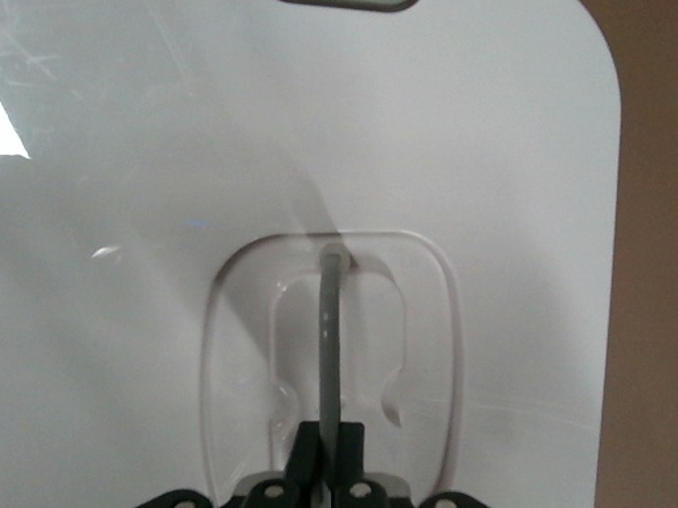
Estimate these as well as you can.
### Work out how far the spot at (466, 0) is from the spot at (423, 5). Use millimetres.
Approx. 15 millimetres.

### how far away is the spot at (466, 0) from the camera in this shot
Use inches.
Approx. 6.7 inches.

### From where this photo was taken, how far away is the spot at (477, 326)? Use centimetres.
Approx. 18.4 centimetres.

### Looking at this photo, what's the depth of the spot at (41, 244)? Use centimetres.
Approx. 16.6 centimetres.

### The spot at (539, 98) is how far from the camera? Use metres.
Approx. 0.178 metres.

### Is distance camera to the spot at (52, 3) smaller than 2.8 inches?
No.

